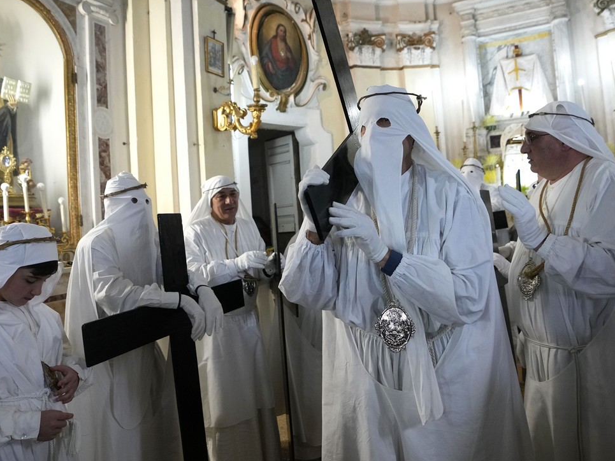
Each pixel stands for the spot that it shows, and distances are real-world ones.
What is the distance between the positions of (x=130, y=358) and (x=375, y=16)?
9.35 m

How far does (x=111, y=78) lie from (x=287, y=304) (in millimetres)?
3762

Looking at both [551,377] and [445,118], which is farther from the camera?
[445,118]

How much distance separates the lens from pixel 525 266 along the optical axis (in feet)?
9.62

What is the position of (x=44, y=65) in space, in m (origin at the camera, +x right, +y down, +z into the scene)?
(-2.73, -1.72, 5.40)

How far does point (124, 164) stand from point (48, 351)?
414 centimetres

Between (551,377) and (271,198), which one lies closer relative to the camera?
(551,377)

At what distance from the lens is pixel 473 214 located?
2421mm

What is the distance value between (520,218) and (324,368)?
121 cm

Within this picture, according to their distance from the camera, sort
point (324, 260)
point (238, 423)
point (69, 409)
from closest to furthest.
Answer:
point (324, 260) → point (69, 409) → point (238, 423)

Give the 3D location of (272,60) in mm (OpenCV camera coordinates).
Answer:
(-576, -2788, 8567)

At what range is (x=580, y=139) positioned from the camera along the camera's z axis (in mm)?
2867

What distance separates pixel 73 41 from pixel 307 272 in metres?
4.73

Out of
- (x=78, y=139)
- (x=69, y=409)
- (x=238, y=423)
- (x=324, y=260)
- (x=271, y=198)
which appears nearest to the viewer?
(x=324, y=260)

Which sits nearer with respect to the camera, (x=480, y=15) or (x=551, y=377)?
(x=551, y=377)

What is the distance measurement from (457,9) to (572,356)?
31.2 feet

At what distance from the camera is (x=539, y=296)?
2.83m

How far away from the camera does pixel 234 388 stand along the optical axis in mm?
3943

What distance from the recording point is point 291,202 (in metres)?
9.51

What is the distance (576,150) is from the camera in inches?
116

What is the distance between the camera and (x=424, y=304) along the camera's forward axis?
221cm

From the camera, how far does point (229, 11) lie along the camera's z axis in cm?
776

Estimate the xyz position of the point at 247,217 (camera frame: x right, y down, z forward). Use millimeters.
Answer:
(-533, -121, 4712)
